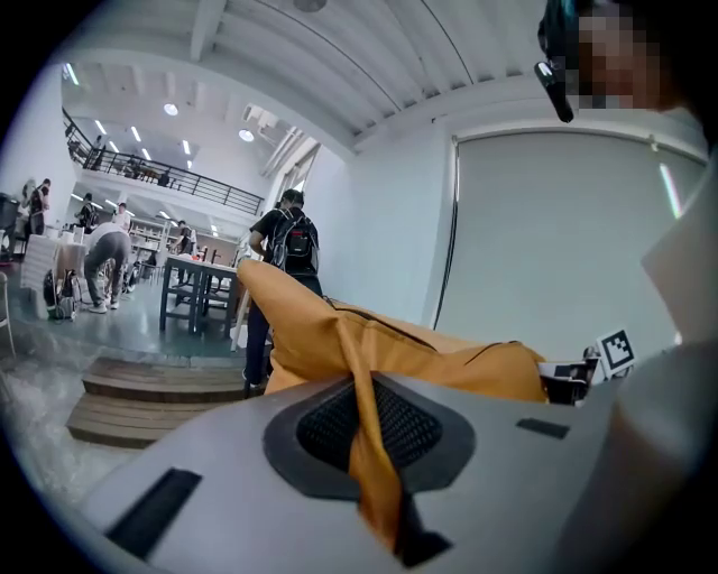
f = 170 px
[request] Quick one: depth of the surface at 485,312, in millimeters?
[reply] Its depth is about 884 mm.
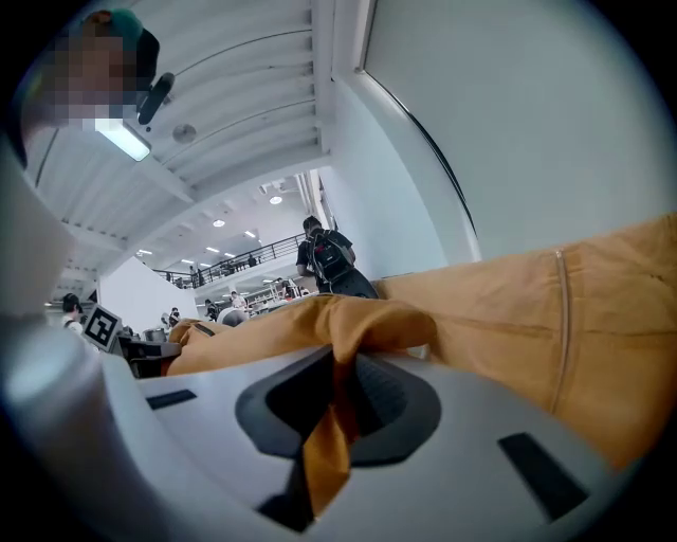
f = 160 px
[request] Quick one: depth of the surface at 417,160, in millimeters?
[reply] Its depth is about 674 mm.
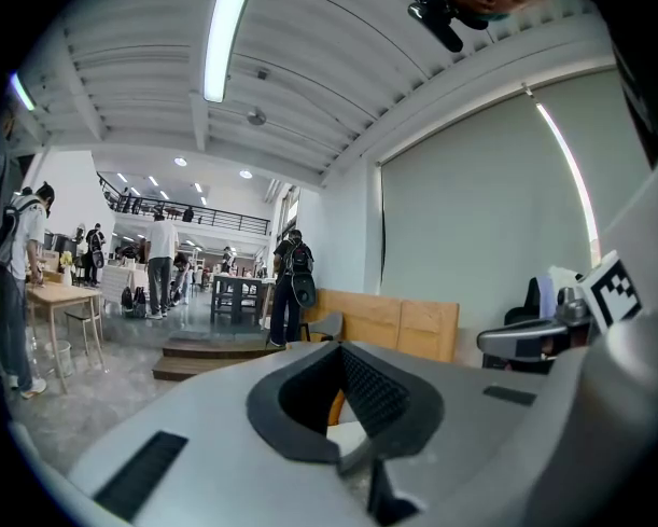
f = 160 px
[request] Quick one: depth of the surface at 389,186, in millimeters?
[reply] Its depth is about 1657 mm.
